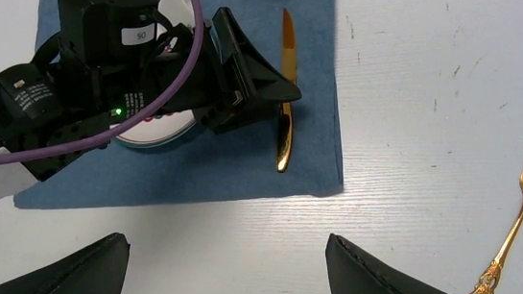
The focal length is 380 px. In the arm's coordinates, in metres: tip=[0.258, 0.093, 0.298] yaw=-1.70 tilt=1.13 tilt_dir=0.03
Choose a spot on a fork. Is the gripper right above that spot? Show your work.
Fork: pixel (487, 281)
Where the gripper would land: (319, 270)
Offset right in the image ≈ 0.162 m
Offset up in the image ≈ -0.012 m
Image right, in the arm's axes = (cos(yaw), sin(yaw)) = (cos(-1.70), sin(-1.70)) = (-0.129, -0.992)
Image up, in the arm's axes = (-sin(yaw), cos(yaw)) = (0.992, -0.129)
Move = offset right · image right + offset up · image up = 0.162 · (-0.129, -0.992) + (-0.012) · (0.992, -0.129) = (-0.033, -0.159) m
Goal = tip + move = (0.258, 0.093) + (-0.033, -0.159) = (0.225, -0.066) m
Distance to move = √((-0.033)² + (-0.159)²) = 0.162 m
Lined up (within 0.02 m)? 0.162 ≥ 0.02, so no
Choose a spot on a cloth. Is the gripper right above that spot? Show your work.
Cloth: pixel (229, 166)
Where the gripper would land: (319, 270)
Offset right in the image ≈ -0.103 m
Offset up in the image ≈ 0.128 m
Image right, in the arm's axes = (cos(yaw), sin(yaw)) = (cos(-1.70), sin(-1.70)) = (-0.129, -0.992)
Image up, in the arm's axes = (-sin(yaw), cos(yaw)) = (0.992, -0.129)
Move = offset right · image right + offset up · image up = -0.103 · (-0.129, -0.992) + 0.128 · (0.992, -0.129) = (0.140, 0.086) m
Goal = tip + move = (0.258, 0.093) + (0.140, 0.086) = (0.398, 0.179) m
Distance to move = √(0.140² + 0.086²) = 0.164 m
Lined up (within 0.02 m)? 0.164 ≥ 0.02, so no
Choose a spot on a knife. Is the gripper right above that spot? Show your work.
Knife: pixel (290, 52)
Where the gripper would land: (319, 270)
Offset right in the image ≈ -0.024 m
Offset up in the image ≈ 0.267 m
Image right, in the arm's axes = (cos(yaw), sin(yaw)) = (cos(-1.70), sin(-1.70)) = (-0.129, -0.992)
Image up, in the arm's axes = (-sin(yaw), cos(yaw)) = (0.992, -0.129)
Move = offset right · image right + offset up · image up = -0.024 · (-0.129, -0.992) + 0.267 · (0.992, -0.129) = (0.268, -0.011) m
Goal = tip + move = (0.258, 0.093) + (0.268, -0.011) = (0.526, 0.082) m
Distance to move = √(0.268² + (-0.011)²) = 0.268 m
Lined up (within 0.02 m)? 0.268 ≥ 0.02, so no
